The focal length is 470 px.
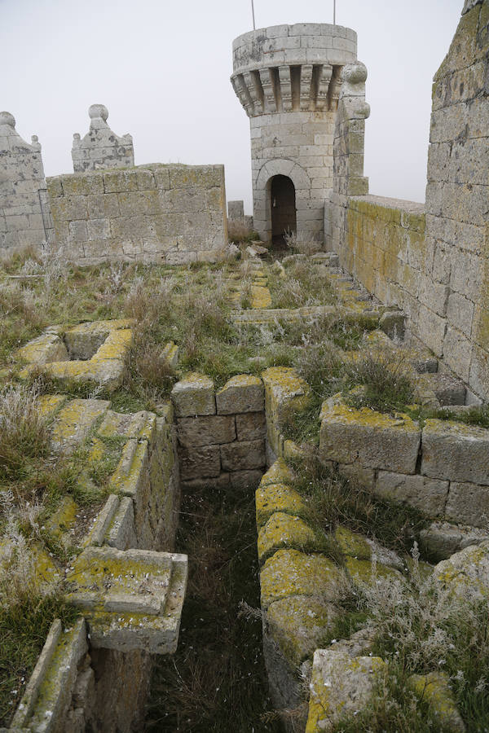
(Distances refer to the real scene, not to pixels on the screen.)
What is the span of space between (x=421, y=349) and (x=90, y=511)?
11.7 ft

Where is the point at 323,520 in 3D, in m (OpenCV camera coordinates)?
(0.54, 1.04, 3.18)

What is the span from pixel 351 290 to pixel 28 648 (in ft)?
21.4

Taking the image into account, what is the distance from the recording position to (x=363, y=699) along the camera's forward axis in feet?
5.93

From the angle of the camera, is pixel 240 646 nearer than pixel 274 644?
No

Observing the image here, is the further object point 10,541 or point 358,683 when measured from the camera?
point 10,541

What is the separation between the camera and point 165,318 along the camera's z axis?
5.91 m

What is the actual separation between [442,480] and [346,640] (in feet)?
4.69

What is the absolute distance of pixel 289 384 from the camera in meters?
4.27

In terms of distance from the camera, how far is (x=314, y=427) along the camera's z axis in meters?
3.77

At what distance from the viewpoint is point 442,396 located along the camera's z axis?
4035mm

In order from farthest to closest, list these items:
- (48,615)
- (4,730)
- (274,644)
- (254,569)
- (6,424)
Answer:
(254,569)
(6,424)
(274,644)
(48,615)
(4,730)

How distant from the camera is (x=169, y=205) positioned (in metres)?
8.77

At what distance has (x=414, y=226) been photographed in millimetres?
5188

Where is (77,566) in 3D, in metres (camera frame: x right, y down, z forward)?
(-0.87, 1.05, 2.46)

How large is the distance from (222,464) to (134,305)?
232 cm

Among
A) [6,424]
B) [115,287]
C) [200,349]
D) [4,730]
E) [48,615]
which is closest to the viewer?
[4,730]

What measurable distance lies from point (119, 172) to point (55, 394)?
5.81 m

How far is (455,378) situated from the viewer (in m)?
4.23

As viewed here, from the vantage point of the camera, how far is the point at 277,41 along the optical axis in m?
10.4

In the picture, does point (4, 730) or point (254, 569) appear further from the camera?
point (254, 569)

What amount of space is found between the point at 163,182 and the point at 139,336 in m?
4.68

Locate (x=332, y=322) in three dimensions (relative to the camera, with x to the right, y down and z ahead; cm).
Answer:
(97, -49, 523)
